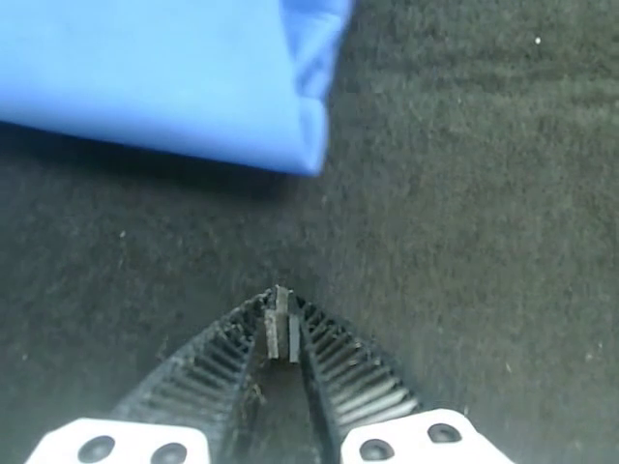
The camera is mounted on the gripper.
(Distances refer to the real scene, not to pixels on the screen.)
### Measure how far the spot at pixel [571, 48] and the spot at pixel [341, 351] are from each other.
Straight line: 9.5 cm.

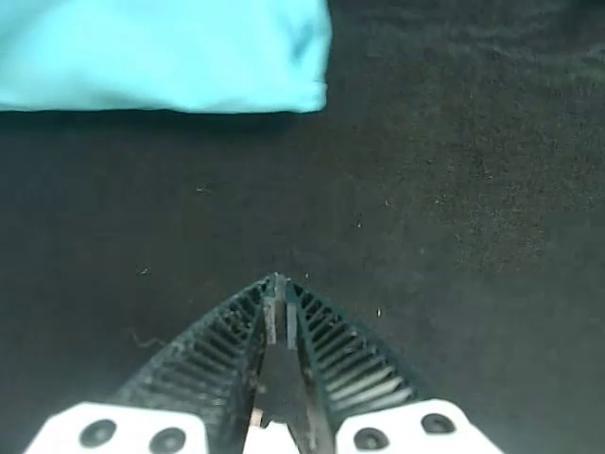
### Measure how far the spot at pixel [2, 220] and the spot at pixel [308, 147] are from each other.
Straight line: 14.8 cm.

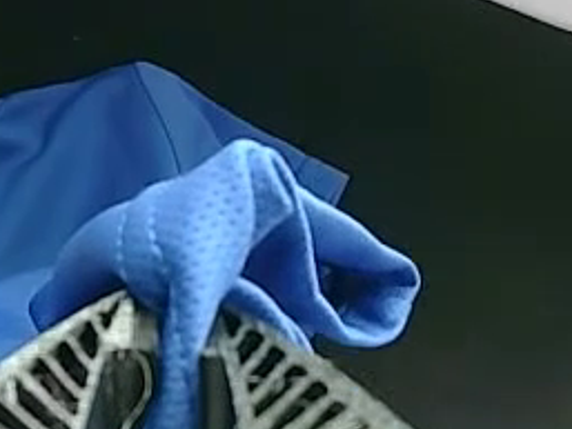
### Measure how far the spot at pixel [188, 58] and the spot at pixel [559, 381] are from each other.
Straight line: 20.3 cm.

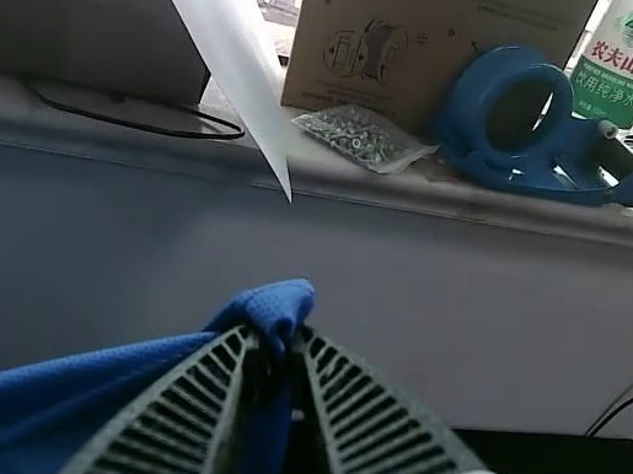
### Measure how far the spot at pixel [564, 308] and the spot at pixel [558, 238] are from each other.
Straight line: 8.0 cm.

